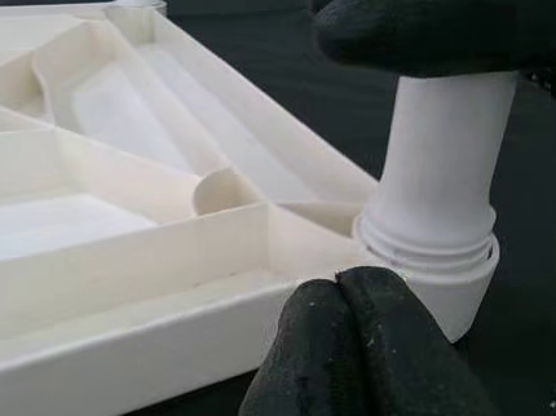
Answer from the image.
Of pixel (42,222) and the socket at (450,296), which lies nearer to the camera?
(A) pixel (42,222)
(B) the socket at (450,296)
B
does pixel (207,211) sit closer to the lens than pixel (370,395) does
(A) Yes
(B) No
B
Estimate the real-world distance between pixel (64,394) and the socket at (450,296).
(A) 137 millimeters
(B) 510 millimeters
(C) 71 millimeters
(D) 265 millimeters
A
Of pixel (64,394) and pixel (226,282), which lies nearer to the camera?
(A) pixel (64,394)
(B) pixel (226,282)
A
